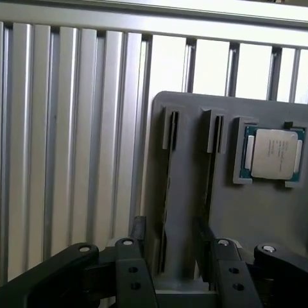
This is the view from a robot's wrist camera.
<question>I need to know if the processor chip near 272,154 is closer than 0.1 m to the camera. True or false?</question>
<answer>False</answer>
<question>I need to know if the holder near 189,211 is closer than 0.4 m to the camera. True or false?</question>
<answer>True</answer>
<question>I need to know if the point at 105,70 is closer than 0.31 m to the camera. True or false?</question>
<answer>True</answer>
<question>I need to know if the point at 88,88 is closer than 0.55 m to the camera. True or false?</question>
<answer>True</answer>
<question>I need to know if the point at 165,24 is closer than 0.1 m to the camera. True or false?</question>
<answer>False</answer>
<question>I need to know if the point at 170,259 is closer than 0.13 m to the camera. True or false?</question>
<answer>False</answer>
